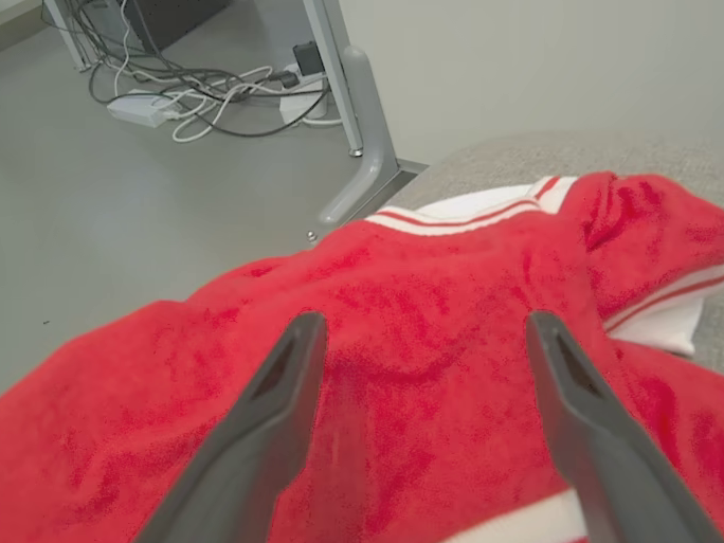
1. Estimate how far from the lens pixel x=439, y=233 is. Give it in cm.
15.3 cm
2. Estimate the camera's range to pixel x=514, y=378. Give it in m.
0.113 m
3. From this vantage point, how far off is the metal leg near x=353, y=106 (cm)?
75.9 cm
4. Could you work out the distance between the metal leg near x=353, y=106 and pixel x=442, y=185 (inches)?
21.0 in
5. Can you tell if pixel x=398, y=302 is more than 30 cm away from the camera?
no
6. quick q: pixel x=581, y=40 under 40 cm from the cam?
no
